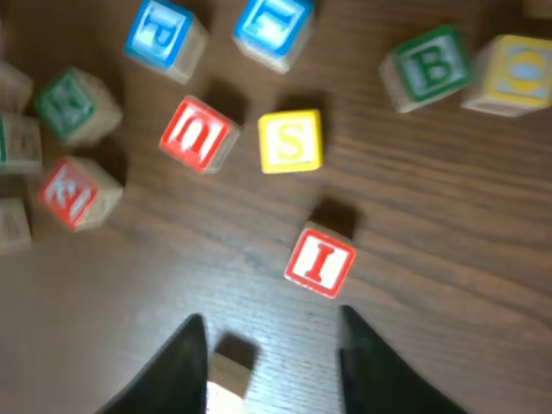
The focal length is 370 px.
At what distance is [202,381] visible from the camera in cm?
8.3

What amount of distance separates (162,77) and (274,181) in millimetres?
94

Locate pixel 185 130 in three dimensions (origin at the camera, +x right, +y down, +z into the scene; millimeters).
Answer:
(-49, -41, 199)

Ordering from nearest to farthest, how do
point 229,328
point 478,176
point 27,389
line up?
point 478,176, point 229,328, point 27,389

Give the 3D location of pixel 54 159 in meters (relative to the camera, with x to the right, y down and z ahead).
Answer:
(-0.147, -0.032, 0.241)

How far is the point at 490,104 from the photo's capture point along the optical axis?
0.626 ft

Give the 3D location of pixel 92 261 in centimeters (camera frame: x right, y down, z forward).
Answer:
(-12.3, 3.7, 24.5)

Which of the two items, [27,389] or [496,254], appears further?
[27,389]

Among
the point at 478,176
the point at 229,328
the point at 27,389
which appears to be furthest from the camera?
the point at 27,389

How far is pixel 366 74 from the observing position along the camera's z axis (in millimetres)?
215

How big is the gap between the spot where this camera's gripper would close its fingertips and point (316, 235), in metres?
0.11

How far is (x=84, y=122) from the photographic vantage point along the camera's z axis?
20.5 centimetres

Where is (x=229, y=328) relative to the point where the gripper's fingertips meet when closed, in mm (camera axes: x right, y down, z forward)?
(-26, 43, 144)

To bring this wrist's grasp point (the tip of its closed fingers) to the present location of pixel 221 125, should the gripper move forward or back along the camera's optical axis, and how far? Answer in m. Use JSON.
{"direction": "forward", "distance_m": 0.102}

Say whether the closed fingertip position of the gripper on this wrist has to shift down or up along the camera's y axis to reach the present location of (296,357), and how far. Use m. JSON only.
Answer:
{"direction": "down", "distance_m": 0.060}

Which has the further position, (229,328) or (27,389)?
(27,389)

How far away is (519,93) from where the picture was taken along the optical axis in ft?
0.59

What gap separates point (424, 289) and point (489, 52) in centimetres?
13.1

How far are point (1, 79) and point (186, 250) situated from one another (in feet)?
0.49

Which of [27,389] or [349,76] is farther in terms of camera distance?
[27,389]

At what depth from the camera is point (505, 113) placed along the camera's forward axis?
203mm

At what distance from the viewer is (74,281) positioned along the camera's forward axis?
0.25 metres

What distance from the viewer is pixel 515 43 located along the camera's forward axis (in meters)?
0.18

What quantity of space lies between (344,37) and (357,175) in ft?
0.26

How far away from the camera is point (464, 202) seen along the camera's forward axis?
21.5 centimetres

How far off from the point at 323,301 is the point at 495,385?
0.11 meters

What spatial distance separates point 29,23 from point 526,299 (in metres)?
0.35
